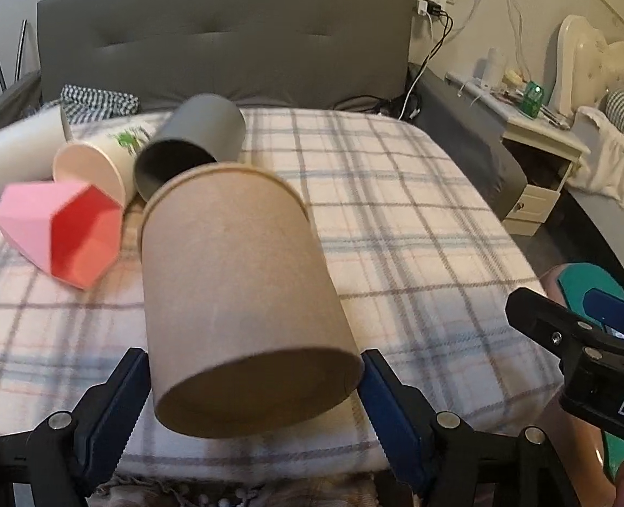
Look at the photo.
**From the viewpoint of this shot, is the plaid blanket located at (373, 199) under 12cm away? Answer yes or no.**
no

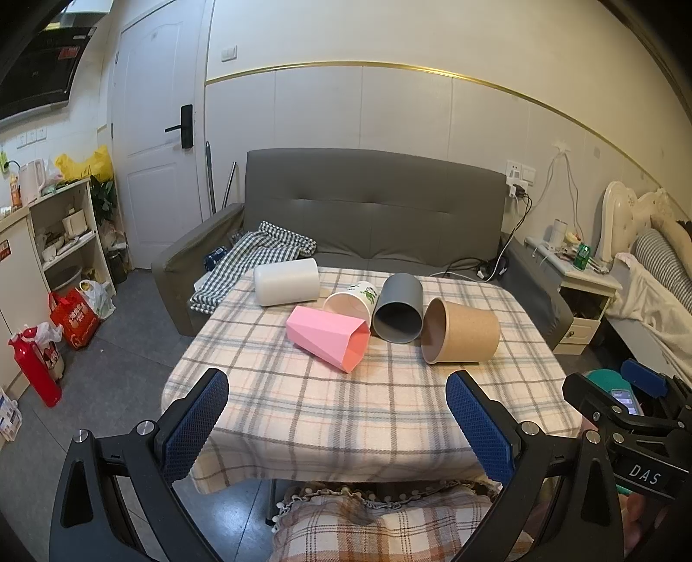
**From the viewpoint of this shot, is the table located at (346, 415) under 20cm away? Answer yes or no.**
no

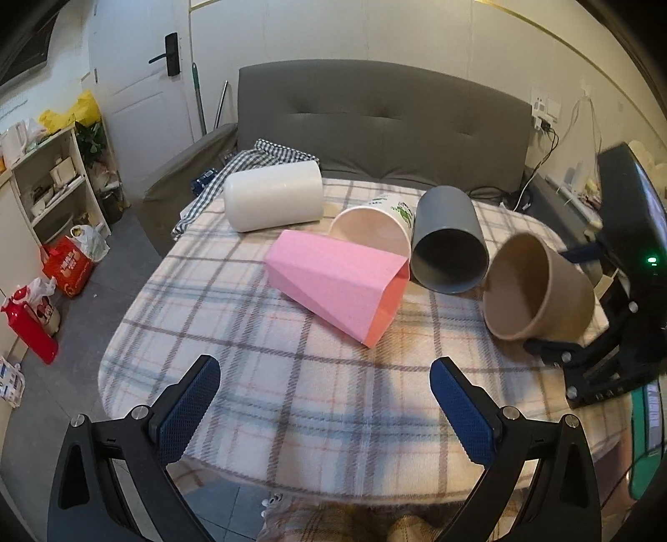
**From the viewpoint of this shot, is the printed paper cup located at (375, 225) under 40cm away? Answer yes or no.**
yes

